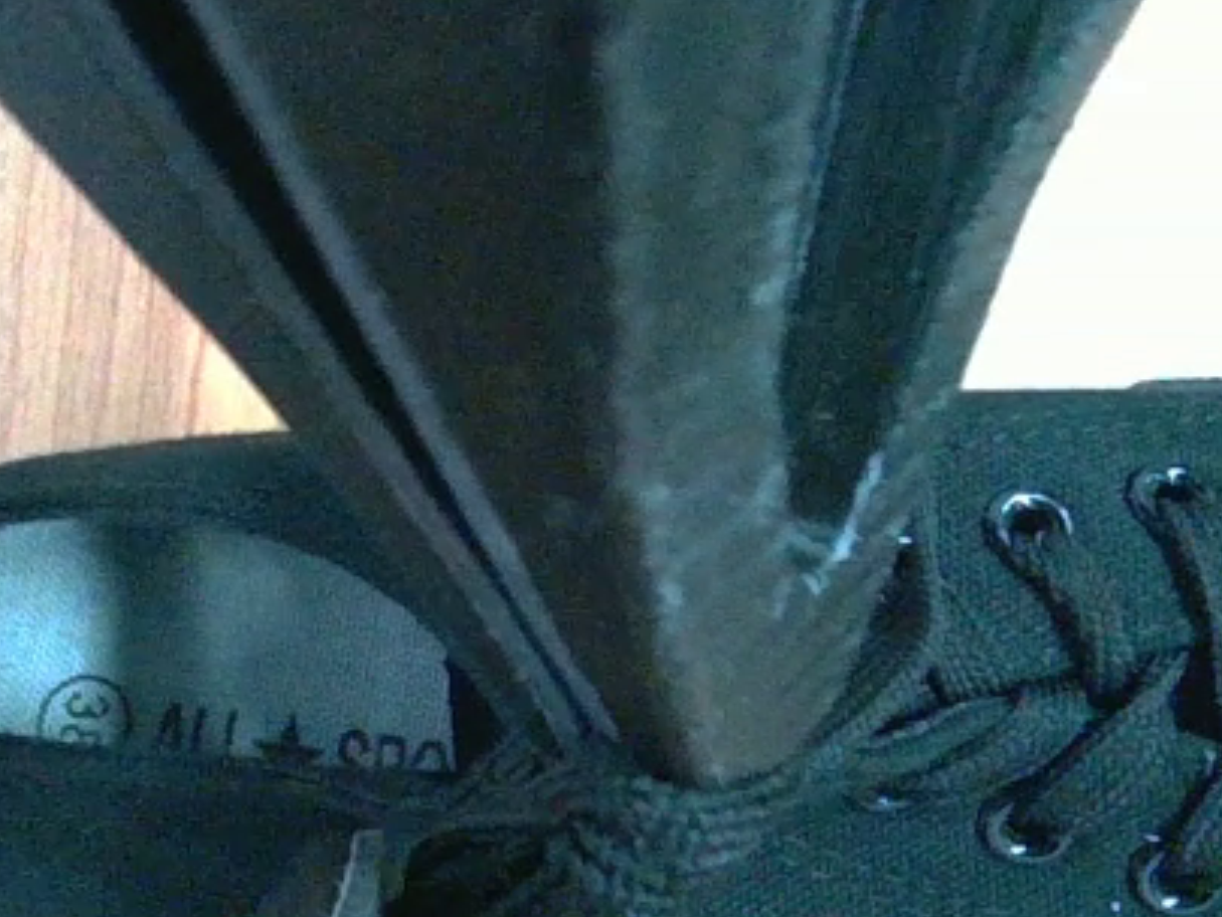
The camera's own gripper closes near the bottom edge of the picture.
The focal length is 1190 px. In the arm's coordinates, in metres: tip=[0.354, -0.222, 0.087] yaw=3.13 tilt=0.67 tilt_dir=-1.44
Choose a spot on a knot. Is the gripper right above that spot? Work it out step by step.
Knot: at (553, 855)
Spot straight below the gripper: (468, 911)
Error right in the picture ≈ 0.008 m
Error up in the picture ≈ 0.006 m
Picture right, in the arm's axes = (cos(yaw), sin(yaw)) = (cos(3.13), sin(3.13)) = (-1.000, 0.012)
Picture up, in the arm's axes = (-sin(yaw), cos(yaw)) = (-0.012, -1.000)
Move = error right × picture right + error up × picture up = 0.008 × (-1.000, 0.012) + 0.006 × (-0.012, -1.000) = (-0.008, -0.006) m
Goal = tip + move = (0.354, -0.222) + (-0.008, -0.006) = (0.346, -0.228) m
Distance to move = √((-0.008)² + (-0.006)²) = 0.010 m
Lined up (within 0.02 m)? 0.010 < 0.02, so yes
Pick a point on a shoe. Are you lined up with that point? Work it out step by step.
Shoe: at (1105, 885)
Spot straight below the gripper: (468, 911)
Error right in the picture ≈ 0.064 m
Error up in the picture ≈ -0.001 m
Picture right, in the arm's axes = (cos(yaw), sin(yaw)) = (cos(3.13), sin(3.13)) = (-1.000, 0.012)
Picture up, in the arm's axes = (-sin(yaw), cos(yaw)) = (-0.012, -1.000)
Move = error right × picture right + error up × picture up = 0.064 × (-1.000, 0.012) + (-0.001) × (-0.012, -1.000) = (-0.064, 0.002) m
Goal = tip + move = (0.354, -0.222) + (-0.064, 0.002) = (0.290, -0.220) m
Distance to move = √((-0.064)² + 0.002²) = 0.064 m
Lined up (within 0.02 m)? 0.064 ≥ 0.02, so no
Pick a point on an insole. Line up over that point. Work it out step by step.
Insole: at (79, 631)
Spot straight below the gripper: (468, 911)
Error right in the picture ≈ -0.059 m
Error up in the picture ≈ 0.029 m
Picture right, in the arm's axes = (cos(yaw), sin(yaw)) = (cos(3.13), sin(3.13)) = (-1.000, 0.012)
Picture up, in the arm's axes = (-sin(yaw), cos(yaw)) = (-0.012, -1.000)
Move = error right × picture right + error up × picture up = -0.059 × (-1.000, 0.012) + 0.029 × (-0.012, -1.000) = (0.059, -0.030) m
Goal = tip + move = (0.354, -0.222) + (0.059, -0.030) = (0.413, -0.252) m
Distance to move = √(0.059² + (-0.030)²) = 0.066 m
Lined up before the move (within 0.02 m)? 0.066 ≥ 0.02, so no
